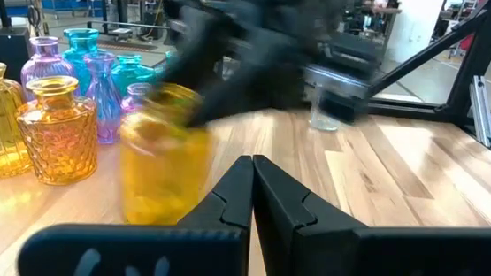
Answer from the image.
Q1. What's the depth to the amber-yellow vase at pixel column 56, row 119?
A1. The camera is 273 millimetres from the amber-yellow vase at pixel column 56, row 119.

